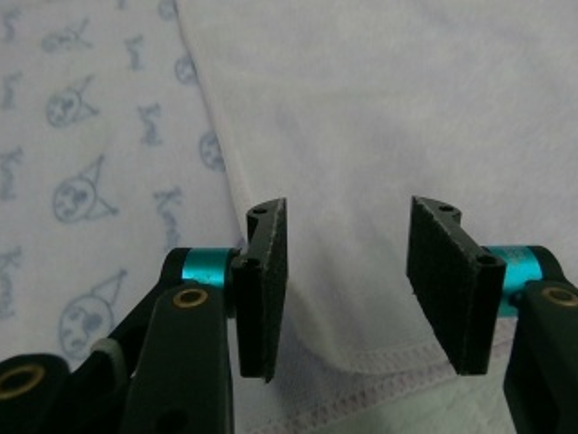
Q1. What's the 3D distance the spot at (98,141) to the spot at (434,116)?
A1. I'd say 14.4 cm.

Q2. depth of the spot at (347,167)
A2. It's 15.6 cm away.

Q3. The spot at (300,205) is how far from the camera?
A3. 15.1 cm, roughly.

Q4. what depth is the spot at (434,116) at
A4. 16.2 cm from the camera.

